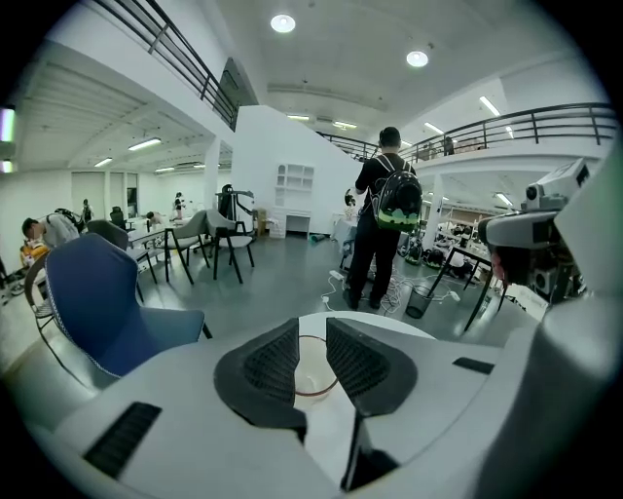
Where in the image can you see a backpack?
(387,211)

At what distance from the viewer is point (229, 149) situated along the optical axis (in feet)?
13.682

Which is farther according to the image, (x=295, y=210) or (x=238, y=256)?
(x=295, y=210)

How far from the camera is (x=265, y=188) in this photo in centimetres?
440.5

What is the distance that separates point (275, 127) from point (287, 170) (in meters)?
1.578

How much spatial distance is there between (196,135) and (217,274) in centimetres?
459.0

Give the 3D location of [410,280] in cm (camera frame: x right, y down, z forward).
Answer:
(175.7, 62.0, 230.5)

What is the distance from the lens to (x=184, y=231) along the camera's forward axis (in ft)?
4.670

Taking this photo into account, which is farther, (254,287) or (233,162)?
(233,162)

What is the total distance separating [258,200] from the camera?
4469 millimetres

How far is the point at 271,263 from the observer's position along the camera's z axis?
2.593 metres

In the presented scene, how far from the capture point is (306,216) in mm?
4512

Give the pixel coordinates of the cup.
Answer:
[314,376]

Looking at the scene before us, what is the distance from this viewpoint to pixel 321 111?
273.39 inches

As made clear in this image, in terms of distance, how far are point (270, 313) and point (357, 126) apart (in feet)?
37.240

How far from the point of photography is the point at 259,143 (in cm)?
404.9

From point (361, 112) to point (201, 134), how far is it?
8225mm

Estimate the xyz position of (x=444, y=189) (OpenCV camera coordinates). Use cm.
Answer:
(450.1, -190.8, 381.2)
